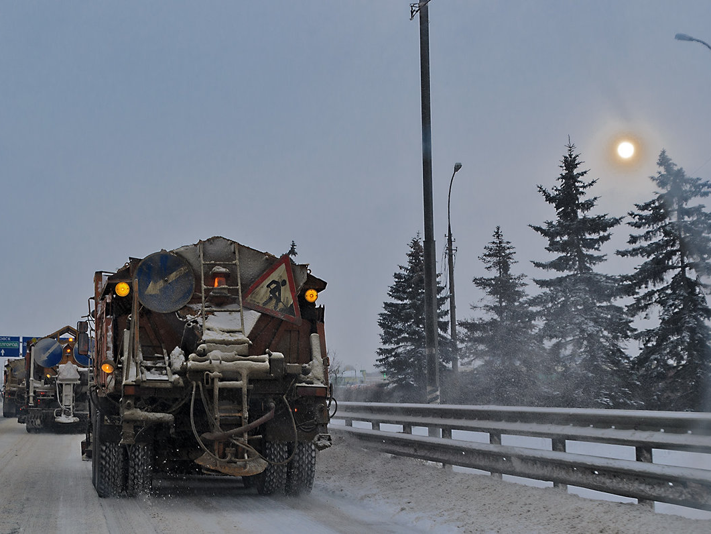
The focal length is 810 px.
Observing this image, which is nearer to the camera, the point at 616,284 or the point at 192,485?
the point at 192,485

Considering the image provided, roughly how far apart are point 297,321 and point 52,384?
1679 centimetres

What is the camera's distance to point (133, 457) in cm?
916

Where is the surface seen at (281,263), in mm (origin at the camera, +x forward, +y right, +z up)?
(10086, -921, 37)

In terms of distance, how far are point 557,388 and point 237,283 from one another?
23261 millimetres

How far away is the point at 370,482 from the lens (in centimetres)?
1075

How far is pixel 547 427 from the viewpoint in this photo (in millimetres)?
8524

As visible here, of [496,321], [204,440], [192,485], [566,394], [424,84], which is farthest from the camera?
[496,321]

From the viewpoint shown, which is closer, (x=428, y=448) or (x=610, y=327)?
(x=428, y=448)

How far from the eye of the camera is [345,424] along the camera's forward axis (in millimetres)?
15742

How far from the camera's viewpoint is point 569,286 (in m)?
31.5

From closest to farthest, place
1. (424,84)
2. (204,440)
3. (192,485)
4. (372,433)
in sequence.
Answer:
(204,440) → (192,485) → (372,433) → (424,84)

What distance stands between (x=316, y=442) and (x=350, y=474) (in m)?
2.33

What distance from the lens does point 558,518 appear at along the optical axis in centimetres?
726

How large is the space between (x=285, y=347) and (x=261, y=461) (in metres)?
1.66

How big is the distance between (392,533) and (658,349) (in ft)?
67.6

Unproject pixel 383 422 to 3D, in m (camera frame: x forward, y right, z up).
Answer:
(13.25, 0.46, -2.56)

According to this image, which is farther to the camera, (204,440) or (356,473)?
(356,473)

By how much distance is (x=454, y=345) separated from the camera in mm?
26954

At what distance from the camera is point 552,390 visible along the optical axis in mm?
30894

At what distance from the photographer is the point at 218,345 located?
904cm

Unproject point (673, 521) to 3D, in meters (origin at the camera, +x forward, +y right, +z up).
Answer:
(6.45, 2.54, -2.03)

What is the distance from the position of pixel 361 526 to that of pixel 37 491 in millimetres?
4913
